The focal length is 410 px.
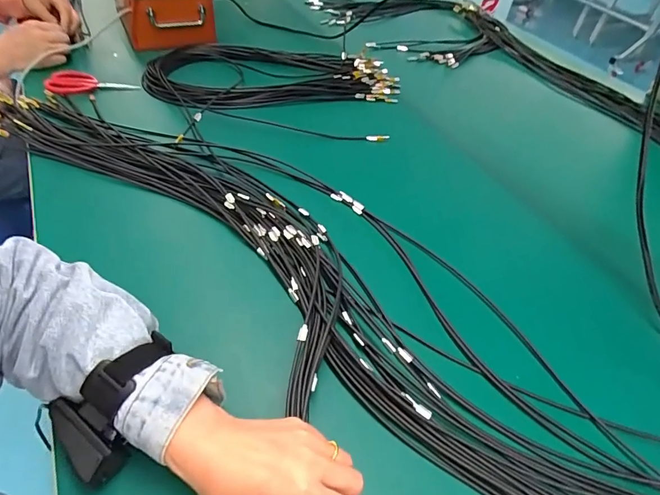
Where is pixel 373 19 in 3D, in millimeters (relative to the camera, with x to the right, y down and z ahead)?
(114, -595, 1072)

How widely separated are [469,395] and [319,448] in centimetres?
16.9

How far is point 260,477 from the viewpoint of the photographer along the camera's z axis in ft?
0.884

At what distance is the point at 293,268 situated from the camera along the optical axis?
1.534ft

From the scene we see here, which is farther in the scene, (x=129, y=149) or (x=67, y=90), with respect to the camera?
(x=67, y=90)

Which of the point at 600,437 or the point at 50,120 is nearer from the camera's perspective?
the point at 600,437

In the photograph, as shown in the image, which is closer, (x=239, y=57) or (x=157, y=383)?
(x=157, y=383)

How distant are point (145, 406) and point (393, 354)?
22.2 centimetres

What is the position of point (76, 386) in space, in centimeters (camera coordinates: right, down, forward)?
(-19.0, 10.4, 30.8)

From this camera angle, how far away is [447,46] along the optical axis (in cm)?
109.4

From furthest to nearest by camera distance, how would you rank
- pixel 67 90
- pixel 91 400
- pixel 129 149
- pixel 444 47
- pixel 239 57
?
pixel 444 47 → pixel 239 57 → pixel 67 90 → pixel 129 149 → pixel 91 400

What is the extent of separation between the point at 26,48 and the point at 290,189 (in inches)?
24.16

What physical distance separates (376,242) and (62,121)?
0.524 metres

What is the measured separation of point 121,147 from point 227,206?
0.198m

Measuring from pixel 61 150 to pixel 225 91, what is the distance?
28.3 centimetres

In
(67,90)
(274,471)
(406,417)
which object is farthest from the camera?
(67,90)

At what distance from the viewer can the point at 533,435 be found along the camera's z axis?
1.216 ft

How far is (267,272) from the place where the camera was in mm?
482

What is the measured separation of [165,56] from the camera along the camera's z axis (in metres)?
0.843

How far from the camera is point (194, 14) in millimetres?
851

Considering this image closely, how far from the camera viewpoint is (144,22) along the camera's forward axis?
83.5 cm

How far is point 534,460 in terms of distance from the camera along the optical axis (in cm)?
35.4

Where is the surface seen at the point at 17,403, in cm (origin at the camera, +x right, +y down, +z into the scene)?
(-47.9, 23.9, 62.8)
